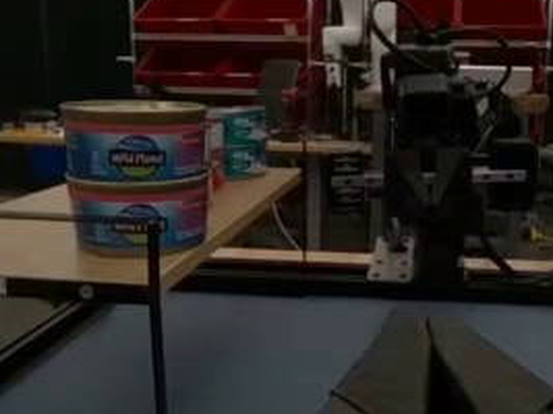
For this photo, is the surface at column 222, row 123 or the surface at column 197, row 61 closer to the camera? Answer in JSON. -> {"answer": "surface at column 222, row 123"}
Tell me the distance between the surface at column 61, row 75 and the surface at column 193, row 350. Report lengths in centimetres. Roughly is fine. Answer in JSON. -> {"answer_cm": 437}
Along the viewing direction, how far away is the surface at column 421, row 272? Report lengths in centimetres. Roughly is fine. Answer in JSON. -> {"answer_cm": 75}
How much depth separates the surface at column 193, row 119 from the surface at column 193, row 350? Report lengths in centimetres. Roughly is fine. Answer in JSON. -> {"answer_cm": 22}
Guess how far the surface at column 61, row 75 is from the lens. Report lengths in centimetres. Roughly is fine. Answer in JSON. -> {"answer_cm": 469}
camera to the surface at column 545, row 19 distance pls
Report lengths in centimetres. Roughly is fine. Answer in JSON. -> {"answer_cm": 421}
